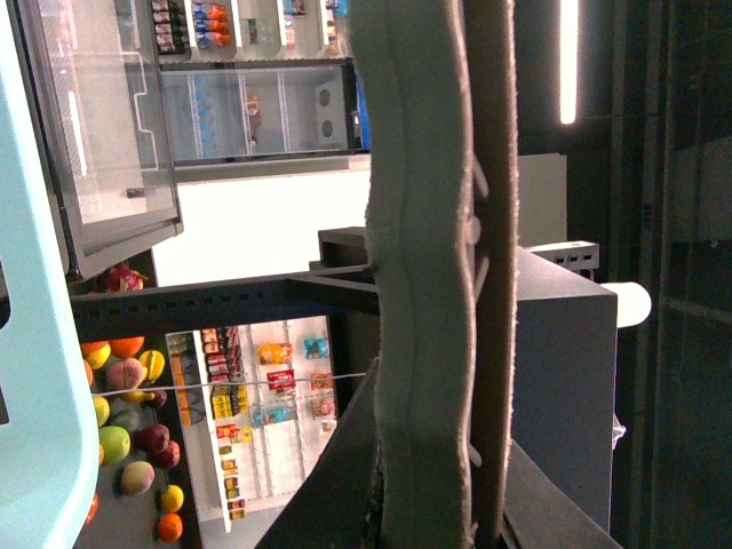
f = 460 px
- closest to lens, the spot at pixel (31,303) or the spot at pixel (577,365): the spot at pixel (31,303)
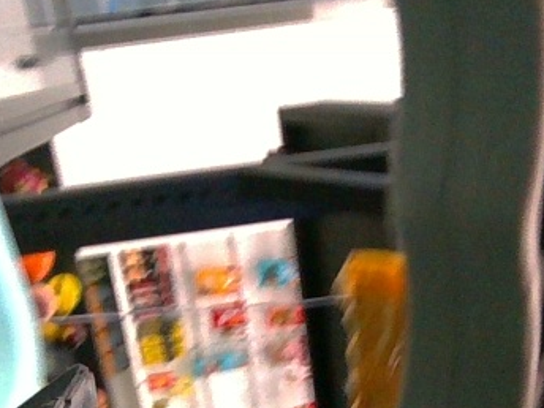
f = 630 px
- closest to lens, the spot at pixel (16,374) or the spot at pixel (41,402): the spot at pixel (41,402)
